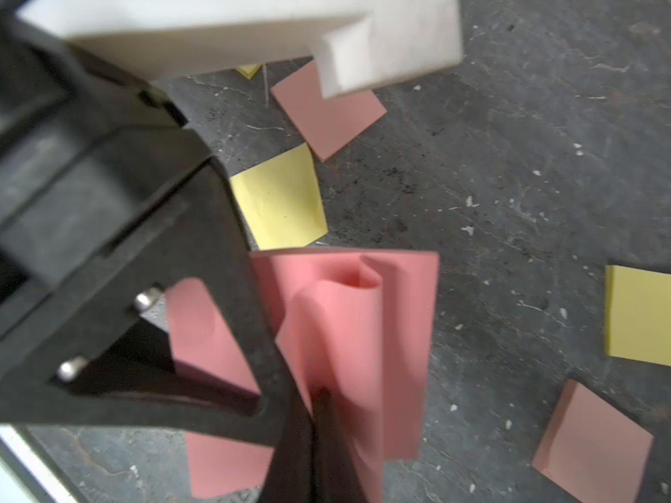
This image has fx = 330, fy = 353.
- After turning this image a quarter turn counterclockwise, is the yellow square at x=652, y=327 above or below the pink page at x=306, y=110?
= above
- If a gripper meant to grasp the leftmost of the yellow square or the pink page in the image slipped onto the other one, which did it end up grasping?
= the yellow square
